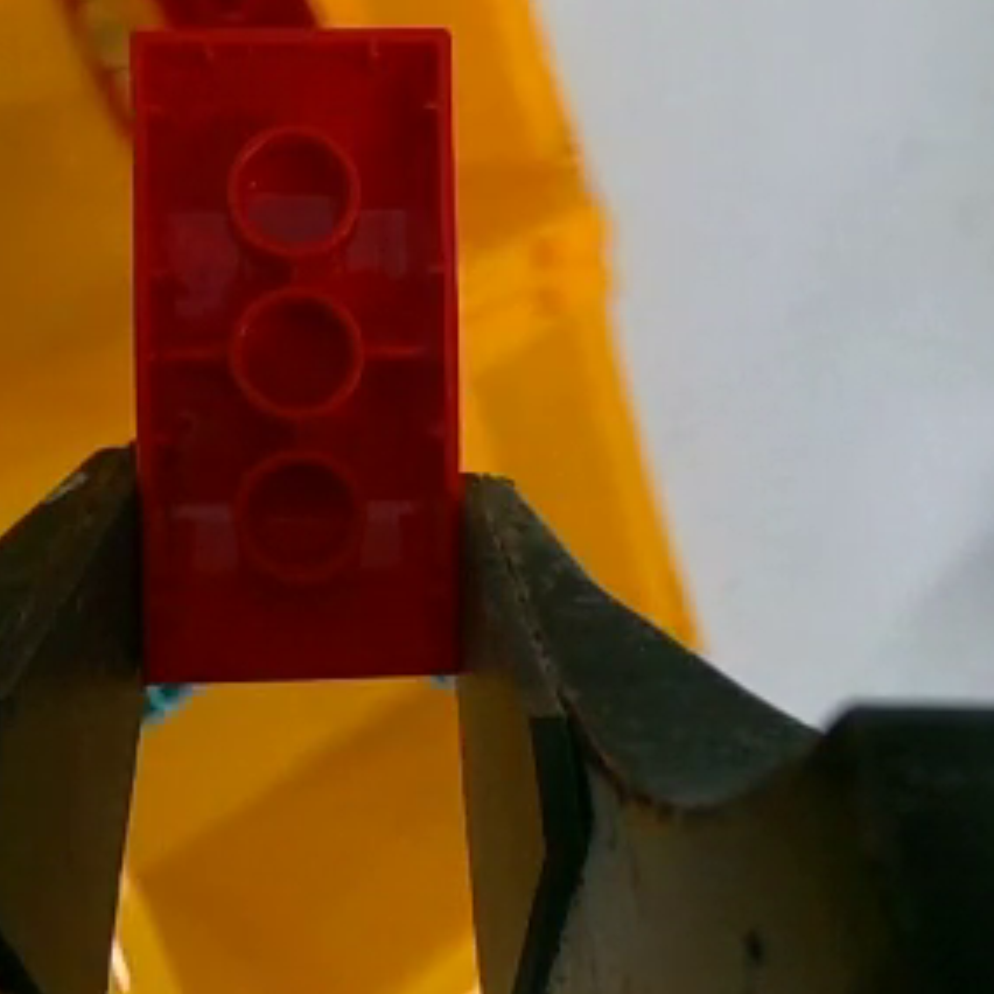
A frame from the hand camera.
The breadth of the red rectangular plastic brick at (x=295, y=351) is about 31 mm.
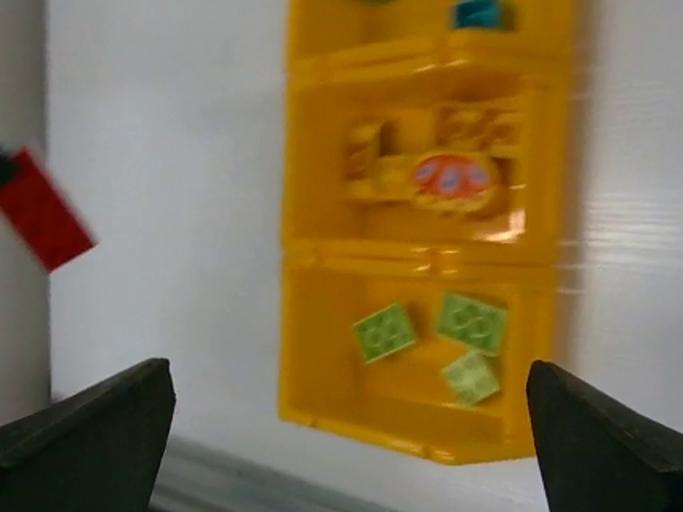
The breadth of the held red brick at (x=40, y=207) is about 29 mm.
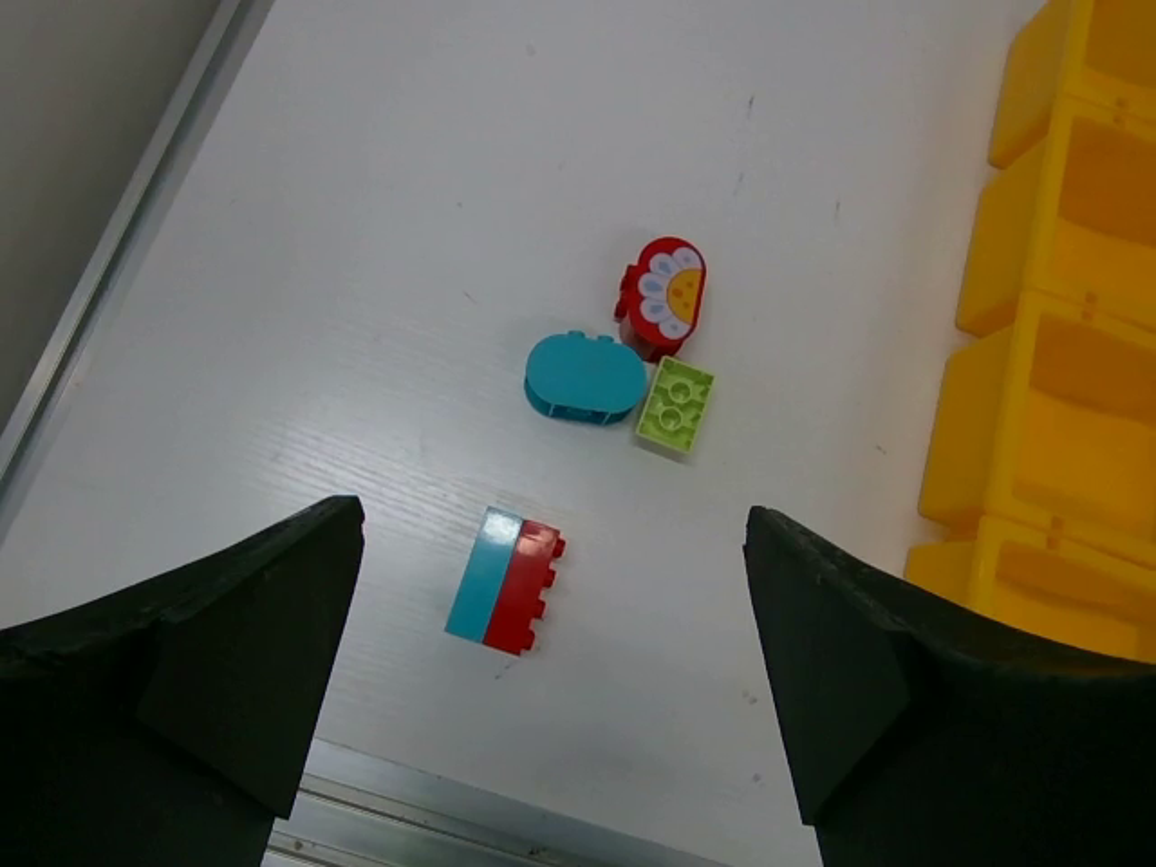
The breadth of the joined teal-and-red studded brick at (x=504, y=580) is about 40 mm.
